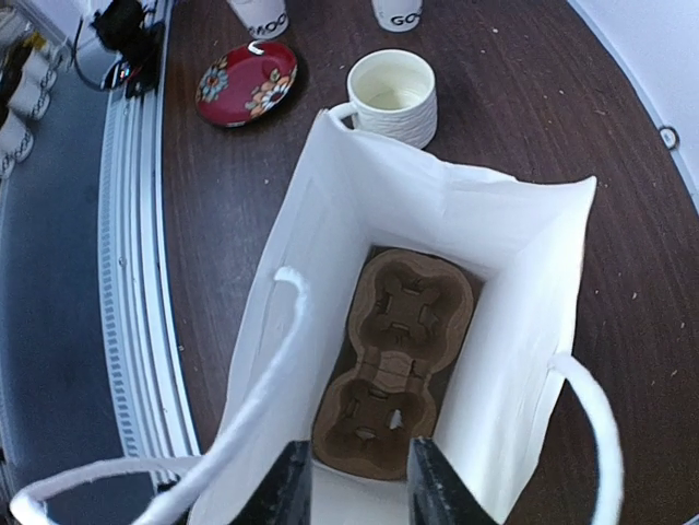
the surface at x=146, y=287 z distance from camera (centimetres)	43
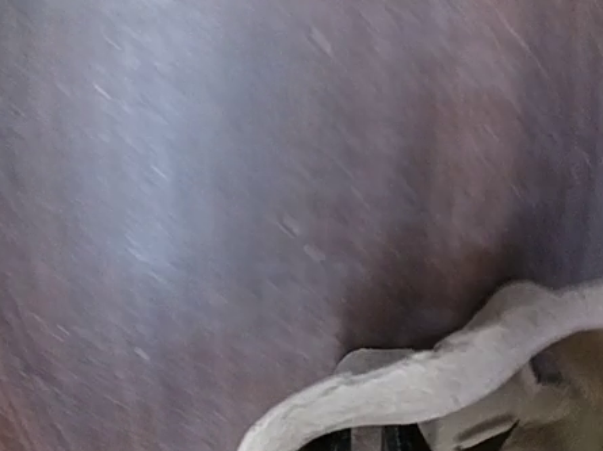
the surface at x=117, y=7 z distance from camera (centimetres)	9
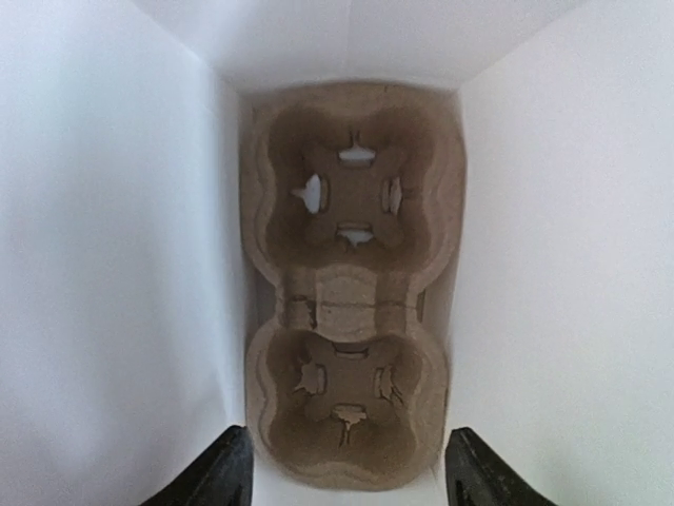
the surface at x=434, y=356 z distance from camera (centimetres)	17
